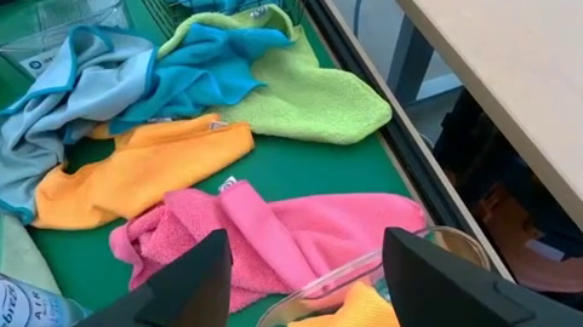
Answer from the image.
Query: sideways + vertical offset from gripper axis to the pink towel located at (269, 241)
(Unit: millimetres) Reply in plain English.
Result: Shift 9 mm left and 115 mm down.
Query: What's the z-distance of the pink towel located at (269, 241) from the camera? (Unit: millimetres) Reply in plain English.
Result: I'd say 354 mm.
